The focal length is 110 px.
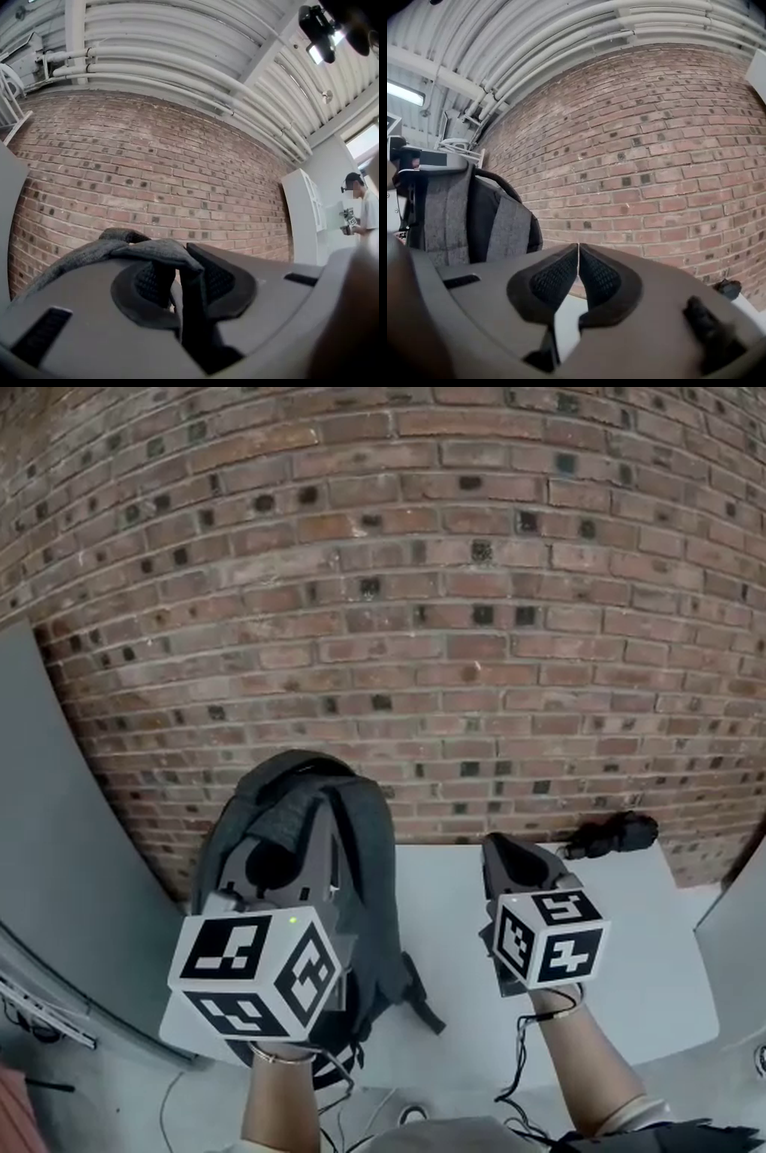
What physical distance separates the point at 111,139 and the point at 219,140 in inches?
35.20

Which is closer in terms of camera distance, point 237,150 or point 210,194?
point 210,194

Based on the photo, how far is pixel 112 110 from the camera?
2.213 ft

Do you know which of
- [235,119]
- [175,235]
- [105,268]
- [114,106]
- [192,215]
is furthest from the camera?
[235,119]

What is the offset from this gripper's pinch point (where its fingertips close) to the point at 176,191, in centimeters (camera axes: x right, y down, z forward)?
(-7.2, -4.3, 52.1)

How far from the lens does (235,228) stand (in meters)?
0.699

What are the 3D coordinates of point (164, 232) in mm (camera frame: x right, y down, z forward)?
(-121, 216, 523)

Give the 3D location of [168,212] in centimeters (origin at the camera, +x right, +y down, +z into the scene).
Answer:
(-10.9, 12.3, 56.8)

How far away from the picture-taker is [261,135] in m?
1.352

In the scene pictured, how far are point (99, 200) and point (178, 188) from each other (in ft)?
1.420

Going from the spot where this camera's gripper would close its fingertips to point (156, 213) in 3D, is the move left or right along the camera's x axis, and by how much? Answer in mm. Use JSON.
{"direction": "left", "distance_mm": 164}

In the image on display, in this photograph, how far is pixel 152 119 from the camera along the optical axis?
778 mm

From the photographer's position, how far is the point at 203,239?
1.931 ft

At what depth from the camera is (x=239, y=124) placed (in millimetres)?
1234

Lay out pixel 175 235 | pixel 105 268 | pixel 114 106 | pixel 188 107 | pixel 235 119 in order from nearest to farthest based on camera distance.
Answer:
pixel 105 268 < pixel 175 235 < pixel 114 106 < pixel 188 107 < pixel 235 119

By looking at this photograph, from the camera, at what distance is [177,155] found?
0.731m

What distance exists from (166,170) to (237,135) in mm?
1021

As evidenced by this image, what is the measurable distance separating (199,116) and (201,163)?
62.4cm

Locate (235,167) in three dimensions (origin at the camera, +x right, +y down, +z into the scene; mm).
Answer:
(400, -188, 927)

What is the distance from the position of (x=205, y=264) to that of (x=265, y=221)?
1023 millimetres

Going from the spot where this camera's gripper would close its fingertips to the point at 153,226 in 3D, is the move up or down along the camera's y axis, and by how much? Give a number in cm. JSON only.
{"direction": "down", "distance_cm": 13.1}

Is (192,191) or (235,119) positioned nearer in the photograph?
(192,191)

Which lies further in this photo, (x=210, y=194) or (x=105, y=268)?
(x=210, y=194)

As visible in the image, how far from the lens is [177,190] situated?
0.638 m

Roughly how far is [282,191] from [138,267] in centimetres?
162.0

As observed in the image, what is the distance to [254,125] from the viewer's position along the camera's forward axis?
3.873ft

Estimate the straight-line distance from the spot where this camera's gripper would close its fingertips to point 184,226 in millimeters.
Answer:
487
